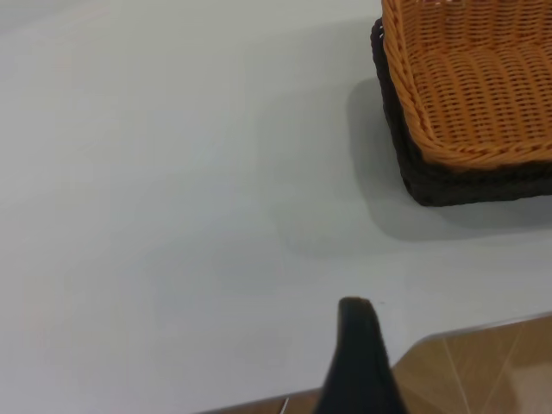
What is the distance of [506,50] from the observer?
565mm

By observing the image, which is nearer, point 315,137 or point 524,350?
point 315,137

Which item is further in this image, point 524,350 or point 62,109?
point 524,350

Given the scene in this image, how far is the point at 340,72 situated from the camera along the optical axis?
60.3 centimetres

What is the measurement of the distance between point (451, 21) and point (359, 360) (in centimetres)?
53.1

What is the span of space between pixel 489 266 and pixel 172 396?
0.310 metres

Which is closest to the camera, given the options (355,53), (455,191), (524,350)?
(455,191)

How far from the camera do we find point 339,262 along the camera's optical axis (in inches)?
19.78

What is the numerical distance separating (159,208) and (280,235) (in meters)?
0.125

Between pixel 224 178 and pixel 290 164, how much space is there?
2.75 inches

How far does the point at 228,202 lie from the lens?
0.532m

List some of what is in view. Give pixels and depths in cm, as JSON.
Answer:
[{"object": "stacked baskets", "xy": [471, 96], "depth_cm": 53.8}]

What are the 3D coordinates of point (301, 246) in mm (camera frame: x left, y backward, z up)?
(-19, -510, -32)

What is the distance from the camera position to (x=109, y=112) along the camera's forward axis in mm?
581

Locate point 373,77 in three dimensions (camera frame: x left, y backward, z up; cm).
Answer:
(-10.4, -59.9, 15.4)

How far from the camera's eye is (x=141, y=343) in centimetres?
47.0

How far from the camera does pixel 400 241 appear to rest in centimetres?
51.1

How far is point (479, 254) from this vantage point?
0.505 m
